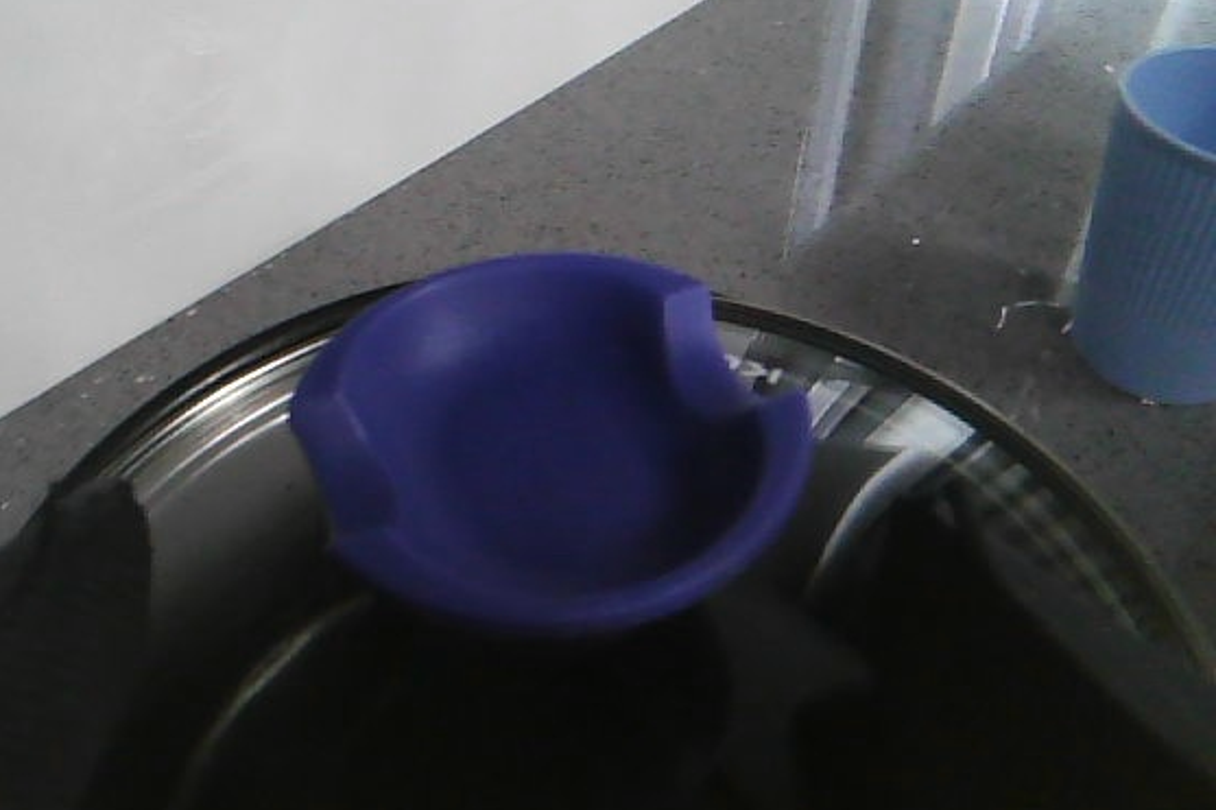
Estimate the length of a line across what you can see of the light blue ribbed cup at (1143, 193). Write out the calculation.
Physical span ≈ 11.7 cm
Edges: (1143, 60), (1143, 396)
Span in pixels = 396 - 60 = 336 px
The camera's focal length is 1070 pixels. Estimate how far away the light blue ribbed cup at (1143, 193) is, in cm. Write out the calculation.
Depth = focal length · physical span / span in pixels = 1070 · 11.7 / 336 = 37.3 cm
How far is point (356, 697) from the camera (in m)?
0.176
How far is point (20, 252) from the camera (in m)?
0.359
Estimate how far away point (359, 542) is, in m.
0.113
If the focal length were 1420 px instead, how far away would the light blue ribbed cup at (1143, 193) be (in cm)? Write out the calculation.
Depth = focal length · physical span / span in pixels = 1420 · 11.7 / 336 = 49.4 cm
